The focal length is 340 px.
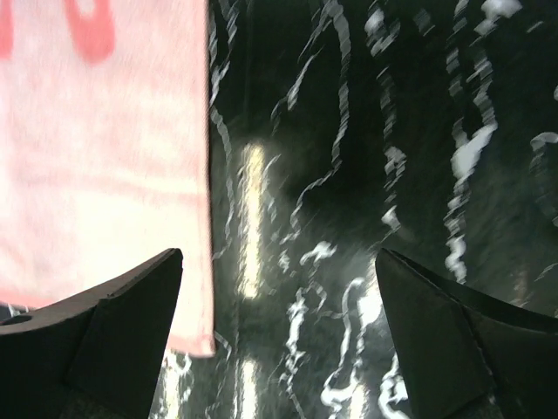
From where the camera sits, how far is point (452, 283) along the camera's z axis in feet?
0.337

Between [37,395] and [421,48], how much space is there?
7.81 inches

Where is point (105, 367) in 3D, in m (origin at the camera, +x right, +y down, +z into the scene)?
(-0.043, 0.038, 0.083)

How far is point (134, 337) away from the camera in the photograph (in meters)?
0.099

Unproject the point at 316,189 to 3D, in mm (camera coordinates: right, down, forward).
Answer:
(21, -14, 206)

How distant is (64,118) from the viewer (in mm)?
241

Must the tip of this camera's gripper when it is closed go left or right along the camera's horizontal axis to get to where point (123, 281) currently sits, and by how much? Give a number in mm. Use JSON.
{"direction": "left", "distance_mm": 48}

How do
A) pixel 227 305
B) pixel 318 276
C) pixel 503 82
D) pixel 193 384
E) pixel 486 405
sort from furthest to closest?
pixel 193 384 → pixel 227 305 → pixel 318 276 → pixel 503 82 → pixel 486 405

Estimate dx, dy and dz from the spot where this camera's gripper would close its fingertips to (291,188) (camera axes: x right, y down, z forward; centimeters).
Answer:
(0.7, -3.5, 6.1)

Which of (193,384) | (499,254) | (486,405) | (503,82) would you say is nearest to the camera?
(486,405)

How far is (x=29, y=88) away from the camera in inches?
9.57

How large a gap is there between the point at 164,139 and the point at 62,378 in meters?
0.180

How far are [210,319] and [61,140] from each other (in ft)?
0.561

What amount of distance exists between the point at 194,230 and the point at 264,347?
9.8cm

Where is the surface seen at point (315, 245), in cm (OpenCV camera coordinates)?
(2.1, 2.0, 21.6)

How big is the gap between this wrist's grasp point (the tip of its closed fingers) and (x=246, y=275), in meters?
0.092

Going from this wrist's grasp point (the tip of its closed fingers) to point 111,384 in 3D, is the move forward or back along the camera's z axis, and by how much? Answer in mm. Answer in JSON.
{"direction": "back", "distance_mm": 63}

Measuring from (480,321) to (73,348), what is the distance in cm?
8.7

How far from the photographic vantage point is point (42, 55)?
23.3cm

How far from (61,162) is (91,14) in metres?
0.106

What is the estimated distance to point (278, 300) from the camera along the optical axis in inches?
9.19

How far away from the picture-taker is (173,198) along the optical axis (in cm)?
23.4

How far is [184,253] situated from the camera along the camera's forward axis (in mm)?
243

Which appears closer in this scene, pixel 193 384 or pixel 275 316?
pixel 275 316

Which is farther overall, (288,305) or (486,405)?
(288,305)

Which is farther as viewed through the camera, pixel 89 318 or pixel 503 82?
pixel 503 82

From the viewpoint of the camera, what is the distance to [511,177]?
0.578 ft
